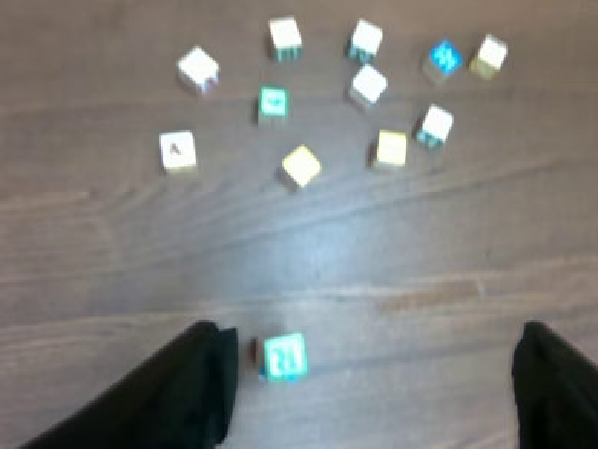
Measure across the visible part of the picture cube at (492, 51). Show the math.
Real size ≈ 4.7 cm
Endpoints: (480, 74), (500, 40)
Apparent size = √((500 - 480)² + (74 - 40)²) = 39 px
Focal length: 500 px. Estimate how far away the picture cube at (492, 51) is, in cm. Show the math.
Distance = focal length × real size / apparent size = 500 × 4.7 / 39 = 60.3 cm
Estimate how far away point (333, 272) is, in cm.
51.8
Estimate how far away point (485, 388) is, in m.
0.52
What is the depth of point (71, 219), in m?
0.47
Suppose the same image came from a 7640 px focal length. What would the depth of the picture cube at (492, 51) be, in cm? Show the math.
Distance = focal length × real size / apparent size = 7640 × 4.7 / 39 = 920.7 cm
